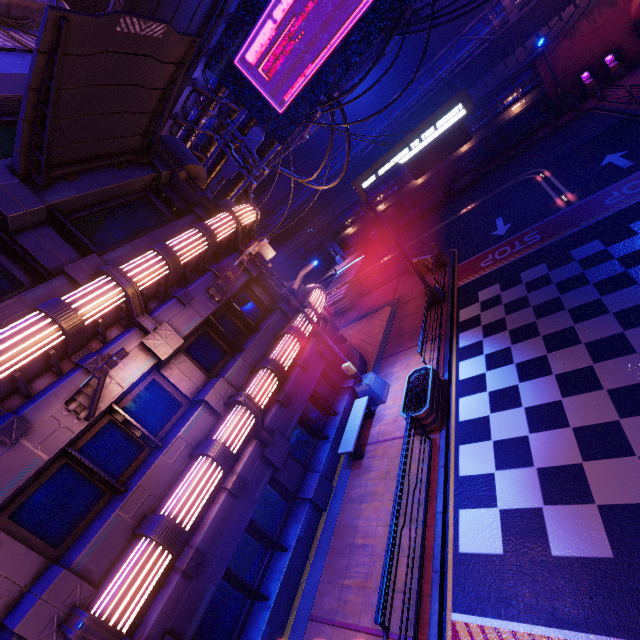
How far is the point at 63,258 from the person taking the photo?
8.29m

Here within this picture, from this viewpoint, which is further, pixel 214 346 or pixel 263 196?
pixel 263 196

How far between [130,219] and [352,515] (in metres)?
11.6

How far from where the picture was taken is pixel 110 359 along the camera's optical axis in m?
4.92

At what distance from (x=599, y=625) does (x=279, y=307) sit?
1117 centimetres

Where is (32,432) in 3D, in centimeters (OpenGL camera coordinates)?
(-564, -221, -627)

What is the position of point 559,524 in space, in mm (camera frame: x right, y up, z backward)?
(4710, -4022, -6293)

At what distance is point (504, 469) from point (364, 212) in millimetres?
35767

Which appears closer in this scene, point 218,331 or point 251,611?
point 251,611

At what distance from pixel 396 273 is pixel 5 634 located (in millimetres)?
22563

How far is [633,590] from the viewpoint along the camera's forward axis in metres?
5.04

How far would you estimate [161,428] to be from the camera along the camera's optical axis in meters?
8.59

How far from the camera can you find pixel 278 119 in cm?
1477

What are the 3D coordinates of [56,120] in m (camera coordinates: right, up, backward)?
(-6.12, 4.63, -7.43)

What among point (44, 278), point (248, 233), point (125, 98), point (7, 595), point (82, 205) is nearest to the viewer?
point (7, 595)

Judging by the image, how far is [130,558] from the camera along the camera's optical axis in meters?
6.07

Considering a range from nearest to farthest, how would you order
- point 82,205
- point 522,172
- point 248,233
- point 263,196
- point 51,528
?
point 51,528
point 82,205
point 248,233
point 522,172
point 263,196

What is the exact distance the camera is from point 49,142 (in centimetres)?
725

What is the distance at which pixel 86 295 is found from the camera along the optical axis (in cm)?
716

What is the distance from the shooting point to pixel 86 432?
725cm

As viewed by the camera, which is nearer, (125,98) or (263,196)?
(125,98)

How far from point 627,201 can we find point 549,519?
13206 mm

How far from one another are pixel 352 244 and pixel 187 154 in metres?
31.4
